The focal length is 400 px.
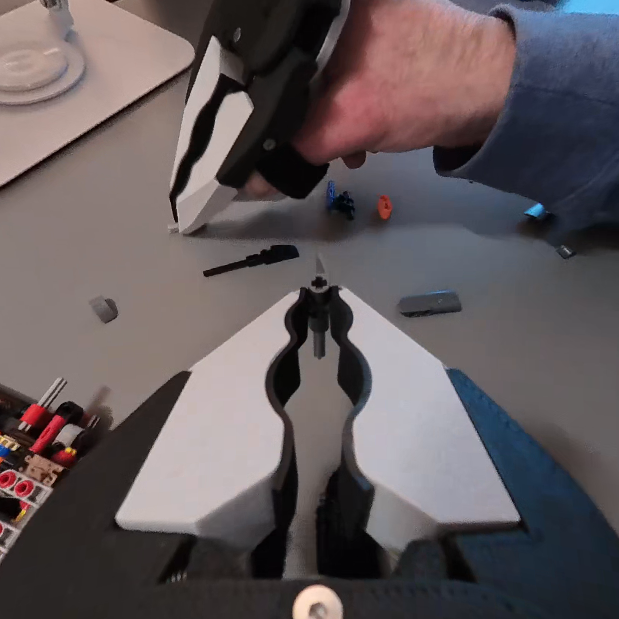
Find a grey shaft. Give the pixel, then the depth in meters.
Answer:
(317, 329), 0.145 meters

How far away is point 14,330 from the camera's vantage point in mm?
225

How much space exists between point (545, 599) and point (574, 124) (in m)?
0.205

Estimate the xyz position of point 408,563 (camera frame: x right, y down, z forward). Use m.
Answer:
(0.014, 0.036, 0.055)

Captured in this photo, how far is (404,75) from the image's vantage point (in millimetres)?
182

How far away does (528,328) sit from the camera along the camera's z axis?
0.778 ft

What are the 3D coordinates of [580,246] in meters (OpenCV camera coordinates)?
(0.184, -0.042, 0.270)

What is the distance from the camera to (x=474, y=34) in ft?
0.581

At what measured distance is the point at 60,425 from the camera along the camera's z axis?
16.9 cm

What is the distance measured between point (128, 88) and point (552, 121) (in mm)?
304

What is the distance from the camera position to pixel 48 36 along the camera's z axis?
357 mm

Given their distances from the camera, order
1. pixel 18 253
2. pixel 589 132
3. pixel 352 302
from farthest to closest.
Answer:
1. pixel 18 253
2. pixel 589 132
3. pixel 352 302

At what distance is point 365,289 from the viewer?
0.248 metres

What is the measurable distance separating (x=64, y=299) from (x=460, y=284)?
23.6 centimetres

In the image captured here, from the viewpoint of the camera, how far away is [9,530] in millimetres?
147

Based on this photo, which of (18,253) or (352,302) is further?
(18,253)

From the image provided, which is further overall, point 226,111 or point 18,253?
point 18,253

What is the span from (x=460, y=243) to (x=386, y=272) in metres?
0.058
